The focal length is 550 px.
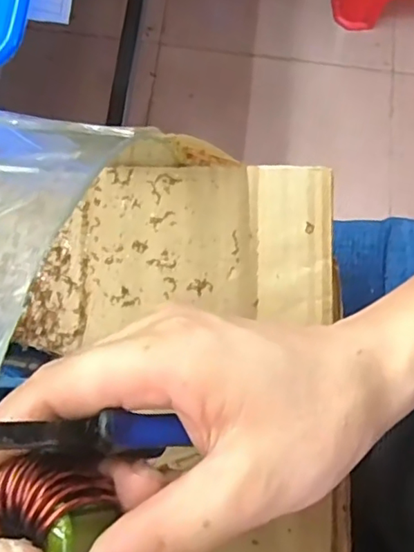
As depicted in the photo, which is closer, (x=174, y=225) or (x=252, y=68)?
(x=174, y=225)

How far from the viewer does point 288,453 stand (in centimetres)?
18.4

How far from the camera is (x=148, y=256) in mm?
307

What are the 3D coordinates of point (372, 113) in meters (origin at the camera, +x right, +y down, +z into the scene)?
(0.342, -0.338, 1.085)

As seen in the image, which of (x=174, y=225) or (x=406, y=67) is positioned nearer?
(x=174, y=225)

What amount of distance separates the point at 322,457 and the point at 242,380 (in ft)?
0.121

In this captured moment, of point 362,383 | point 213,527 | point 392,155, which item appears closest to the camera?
point 213,527

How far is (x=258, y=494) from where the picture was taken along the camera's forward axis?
7.09 inches

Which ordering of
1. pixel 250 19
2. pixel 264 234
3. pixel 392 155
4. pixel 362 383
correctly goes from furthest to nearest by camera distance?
pixel 250 19, pixel 392 155, pixel 264 234, pixel 362 383

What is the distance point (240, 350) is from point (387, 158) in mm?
1002

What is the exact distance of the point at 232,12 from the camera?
49.49 inches

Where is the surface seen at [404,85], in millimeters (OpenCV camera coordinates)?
(412, -397, 1081)

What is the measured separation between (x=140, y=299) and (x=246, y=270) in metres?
0.060

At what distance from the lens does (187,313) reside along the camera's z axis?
0.199m

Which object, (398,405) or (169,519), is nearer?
(169,519)

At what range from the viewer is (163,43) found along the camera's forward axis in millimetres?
1140

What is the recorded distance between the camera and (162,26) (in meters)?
1.150

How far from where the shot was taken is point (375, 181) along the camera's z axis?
1103mm

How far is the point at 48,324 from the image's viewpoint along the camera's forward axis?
31.8cm

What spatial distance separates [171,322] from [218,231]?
11.5cm

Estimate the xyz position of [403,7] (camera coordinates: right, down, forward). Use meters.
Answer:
(0.404, -0.553, 1.051)

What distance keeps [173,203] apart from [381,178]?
2.942 ft

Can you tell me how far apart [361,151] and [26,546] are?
1049 millimetres
